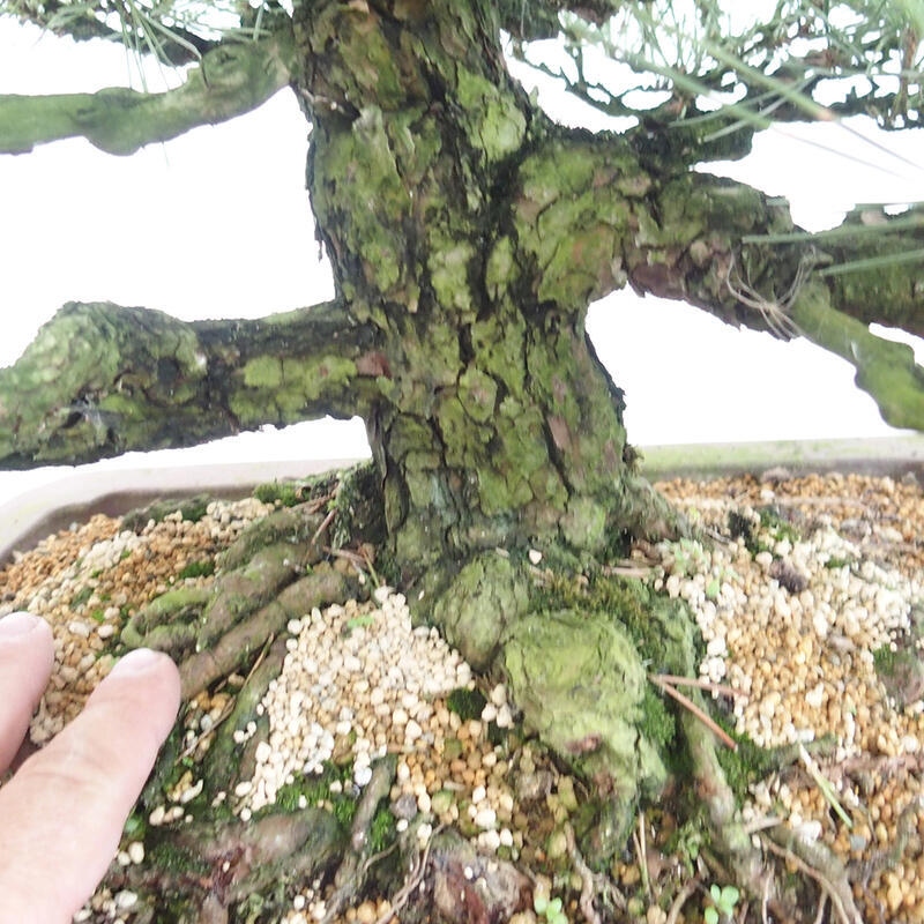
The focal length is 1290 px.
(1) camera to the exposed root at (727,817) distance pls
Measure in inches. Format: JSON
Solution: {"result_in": 10.7}
